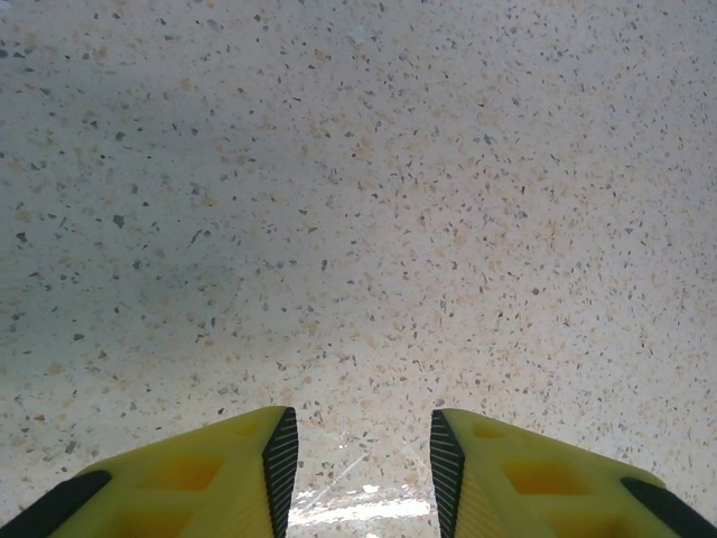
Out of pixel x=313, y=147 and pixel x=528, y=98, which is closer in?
pixel x=313, y=147
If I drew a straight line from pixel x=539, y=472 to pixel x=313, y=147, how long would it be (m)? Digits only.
0.137
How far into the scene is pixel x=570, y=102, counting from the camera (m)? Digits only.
0.219
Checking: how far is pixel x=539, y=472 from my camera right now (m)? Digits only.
0.070
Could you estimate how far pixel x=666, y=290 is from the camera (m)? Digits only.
0.238
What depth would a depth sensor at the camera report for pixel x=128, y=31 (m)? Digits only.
0.150
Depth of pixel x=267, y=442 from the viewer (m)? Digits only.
0.074
